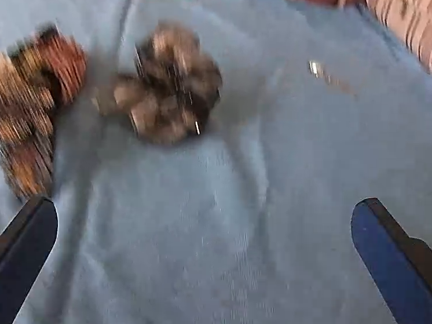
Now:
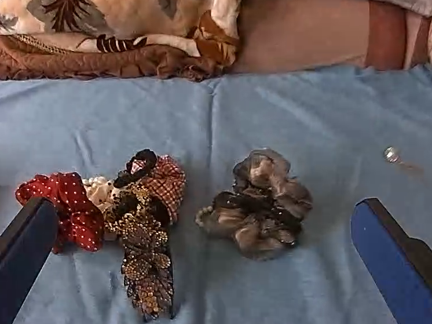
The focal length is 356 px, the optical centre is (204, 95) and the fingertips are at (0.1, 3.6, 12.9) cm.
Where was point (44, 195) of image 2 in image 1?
out of view
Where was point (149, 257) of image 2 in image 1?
[29, 118]
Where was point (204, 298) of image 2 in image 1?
[90, 181]
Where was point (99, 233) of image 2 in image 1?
out of view
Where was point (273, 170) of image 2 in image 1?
[178, 43]
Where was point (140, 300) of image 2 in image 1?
[15, 175]
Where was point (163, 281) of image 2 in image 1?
[42, 152]
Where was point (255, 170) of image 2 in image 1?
[159, 42]
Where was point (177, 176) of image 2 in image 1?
[78, 57]
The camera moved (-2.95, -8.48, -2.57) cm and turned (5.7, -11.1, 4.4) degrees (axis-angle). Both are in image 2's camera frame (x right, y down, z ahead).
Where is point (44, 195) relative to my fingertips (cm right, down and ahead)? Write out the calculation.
In image 1: out of view, so can't triangulate
Estimated depth ≈ 29.2 cm
Right of the camera ≈ -14.6 cm
Down from the camera ≈ 9.1 cm
Offset = (right, down, depth) − fingertips = (-14.6, 9.1, 29.2) − (0.1, 3.6, 12.9) = (-14.7, 5.5, 16.3) cm
Between the fingers? no
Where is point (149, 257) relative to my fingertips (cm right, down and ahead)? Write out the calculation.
In image 1: (29, 118)
Lens distortion: too large to triangulate
Estimated depth ≈ 26.8 cm
Right of the camera ≈ -4.5 cm
Down from the camera ≈ 13.3 cm
Offset = (right, down, depth) − fingertips = (-4.5, 13.3, 26.8) − (0.1, 3.6, 12.9) = (-4.6, 9.7, 13.9) cm
Between the fingers? no
